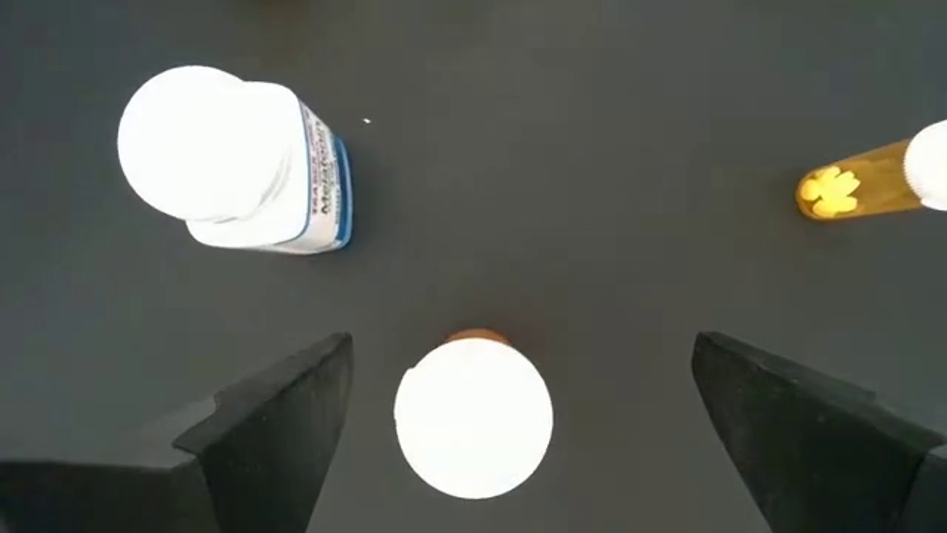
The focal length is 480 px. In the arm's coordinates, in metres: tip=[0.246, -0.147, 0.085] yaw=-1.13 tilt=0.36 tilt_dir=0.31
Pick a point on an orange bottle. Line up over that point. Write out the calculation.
Orange bottle: at (474, 419)
Spot straight below the gripper: (508, 339)
Offset right in the image: about -0.010 m
Offset up in the image: about -0.022 m
Image right, in the arm's axes = (cos(yaw), sin(yaw)) = (cos(-1.13), sin(-1.13)) = (0.427, -0.904)
Image up, in the arm's axes = (-sin(yaw), cos(yaw)) = (0.904, 0.427)
Move = offset right * image right + offset up * image up = -0.010 * (0.427, -0.904) + (-0.022) * (0.904, 0.427) = (-0.024, 0.000) m
Goal = tip + move = (0.246, -0.147) + (-0.024, 0.000) = (0.222, -0.147) m
Length of the move = sqrt((-0.024)^2 + 0.000^2) = 0.024 m
Lined up already (within 0.02 m)? 0.024 >= 0.02, so no
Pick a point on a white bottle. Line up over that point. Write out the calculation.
White bottle: at (237, 160)
Spot straight below the gripper: (508, 339)
Offset right in the image: about -0.069 m
Offset up in the image: about 0.047 m
Image right, in the arm's axes = (cos(yaw), sin(yaw)) = (cos(-1.13), sin(-1.13)) = (0.427, -0.904)
Image up, in the arm's axes = (-sin(yaw), cos(yaw)) = (0.904, 0.427)
Move = offset right * image right + offset up * image up = -0.069 * (0.427, -0.904) + 0.047 * (0.904, 0.427) = (0.013, 0.082) m
Goal = tip + move = (0.246, -0.147) + (0.013, 0.082) = (0.259, -0.065) m
Length of the move = sqrt(0.013^2 + 0.082^2) = 0.083 m
Lined up already (within 0.02 m)? 0.083 >= 0.02, so no
